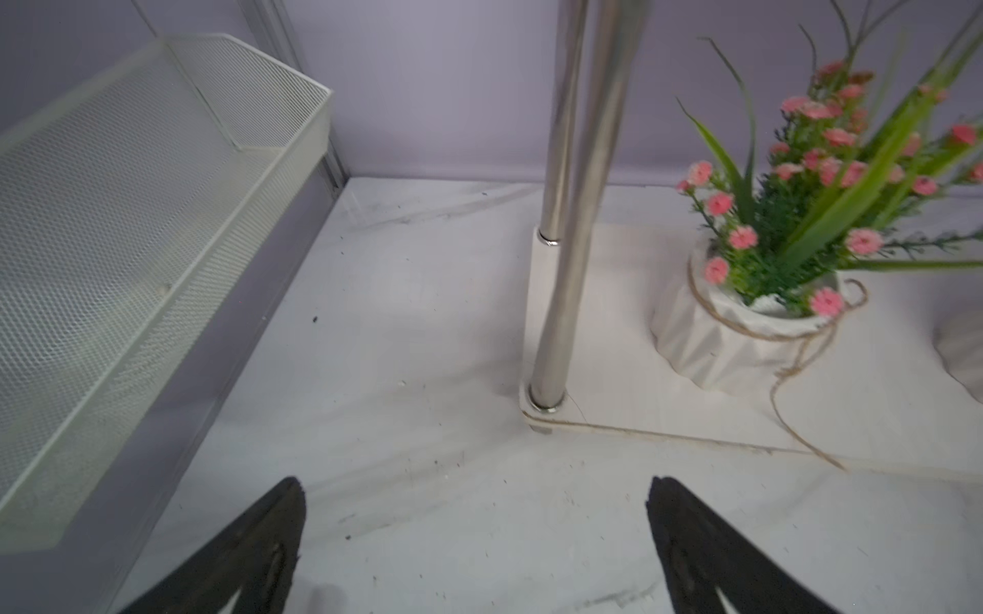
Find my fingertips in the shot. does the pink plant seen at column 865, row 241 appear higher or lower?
Higher
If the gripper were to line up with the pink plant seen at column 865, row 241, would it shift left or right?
Right
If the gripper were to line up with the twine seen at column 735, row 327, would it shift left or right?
Right
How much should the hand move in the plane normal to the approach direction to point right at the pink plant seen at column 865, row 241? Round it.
Right 0.16 m, up 0.04 m
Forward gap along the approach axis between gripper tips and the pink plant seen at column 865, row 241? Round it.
0.08 m
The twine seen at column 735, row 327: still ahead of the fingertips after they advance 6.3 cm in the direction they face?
Yes
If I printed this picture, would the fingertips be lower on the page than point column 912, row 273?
Yes
